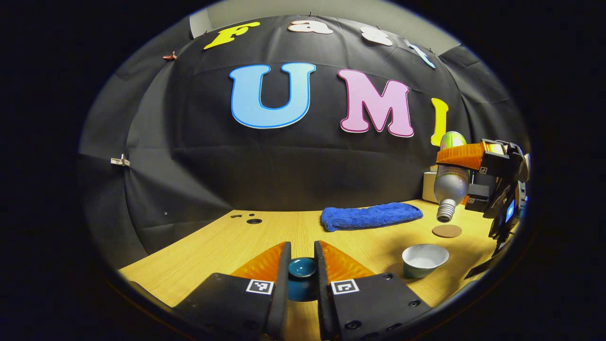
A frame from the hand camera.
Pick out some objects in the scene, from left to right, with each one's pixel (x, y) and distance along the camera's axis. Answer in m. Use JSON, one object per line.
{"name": "blue letter U", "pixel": [247, 109], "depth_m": 0.466}
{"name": "blue cloth", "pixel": [333, 219], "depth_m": 0.443}
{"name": "pink letter M", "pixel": [361, 94], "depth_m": 0.489}
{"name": "white box", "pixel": [428, 194], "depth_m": 0.578}

